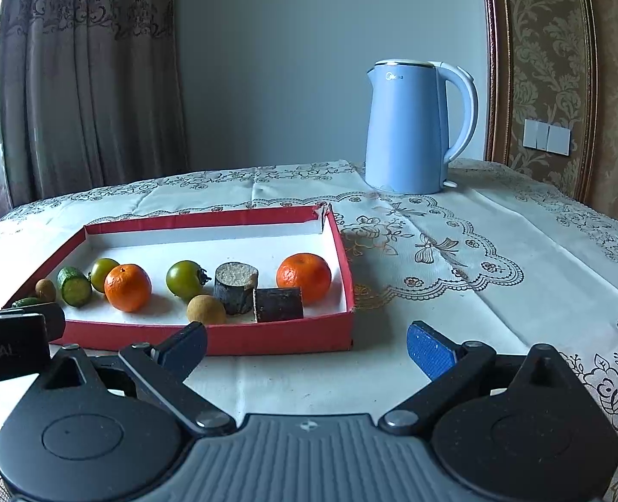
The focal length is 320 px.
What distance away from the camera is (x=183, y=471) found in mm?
41

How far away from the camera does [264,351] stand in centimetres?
20.9

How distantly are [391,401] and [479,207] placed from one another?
39.8cm

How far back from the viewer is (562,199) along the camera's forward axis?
52.4cm

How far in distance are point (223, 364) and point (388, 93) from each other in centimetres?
47.7

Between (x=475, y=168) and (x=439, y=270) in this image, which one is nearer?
(x=439, y=270)

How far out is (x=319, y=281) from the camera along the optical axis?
25.1cm

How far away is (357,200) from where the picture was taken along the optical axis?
48.7 cm

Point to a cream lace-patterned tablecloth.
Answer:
[504, 254]

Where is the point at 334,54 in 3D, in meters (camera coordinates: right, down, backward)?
(0.094, -0.723, -1.026)

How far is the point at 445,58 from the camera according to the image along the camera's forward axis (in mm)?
847

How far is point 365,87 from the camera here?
1054 millimetres

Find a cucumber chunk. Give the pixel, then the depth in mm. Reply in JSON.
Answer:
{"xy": [73, 287], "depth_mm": 242}

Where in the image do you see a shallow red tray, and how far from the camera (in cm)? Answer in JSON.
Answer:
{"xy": [242, 338], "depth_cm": 19.9}

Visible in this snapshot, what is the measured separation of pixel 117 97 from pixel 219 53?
46.5 cm

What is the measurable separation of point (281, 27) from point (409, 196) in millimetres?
963

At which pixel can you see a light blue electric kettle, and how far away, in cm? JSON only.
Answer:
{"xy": [414, 128], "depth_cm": 48.0}

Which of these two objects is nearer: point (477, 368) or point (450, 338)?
point (477, 368)

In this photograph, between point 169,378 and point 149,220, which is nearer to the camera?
point 169,378

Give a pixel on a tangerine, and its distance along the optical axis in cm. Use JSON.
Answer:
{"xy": [127, 287], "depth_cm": 23.7}

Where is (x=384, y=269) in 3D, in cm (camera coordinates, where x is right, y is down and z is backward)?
(7.4, 1.8, -31.1)

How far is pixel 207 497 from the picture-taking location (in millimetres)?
36
